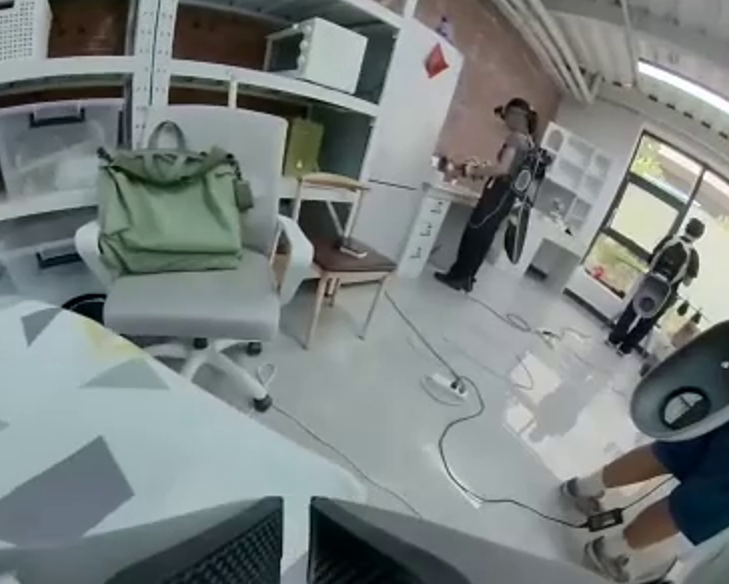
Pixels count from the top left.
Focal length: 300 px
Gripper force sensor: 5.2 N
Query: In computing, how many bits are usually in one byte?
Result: There are usually eight bits in one byte.
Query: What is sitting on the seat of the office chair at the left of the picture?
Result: A green bag
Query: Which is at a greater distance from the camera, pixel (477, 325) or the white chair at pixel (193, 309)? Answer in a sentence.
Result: Of pixel (477, 325) and the white chair at pixel (193, 309), the more distant from the viewpoint is pixel (477, 325).
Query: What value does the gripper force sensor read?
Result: The gripper force sensor reads 5.2 N.
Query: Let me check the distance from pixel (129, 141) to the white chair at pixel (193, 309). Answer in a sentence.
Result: Pixel (129, 141) and the white chair at pixel (193, 309) are 0.647 m apart.
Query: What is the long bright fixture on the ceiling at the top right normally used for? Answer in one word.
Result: Lighting
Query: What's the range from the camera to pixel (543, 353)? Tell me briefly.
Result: The camera is separated from pixel (543, 353) by 2.190 m.
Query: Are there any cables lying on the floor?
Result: Yes, there are cables lying on the floor.
